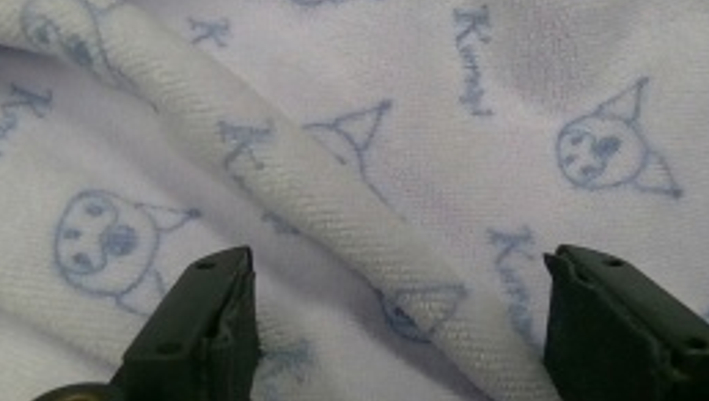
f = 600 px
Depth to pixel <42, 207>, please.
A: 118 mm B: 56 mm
A
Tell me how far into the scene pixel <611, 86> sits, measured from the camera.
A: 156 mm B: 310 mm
A
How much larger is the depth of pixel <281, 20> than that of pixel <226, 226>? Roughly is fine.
33 mm.
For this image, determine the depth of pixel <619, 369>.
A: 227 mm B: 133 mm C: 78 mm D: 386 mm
C
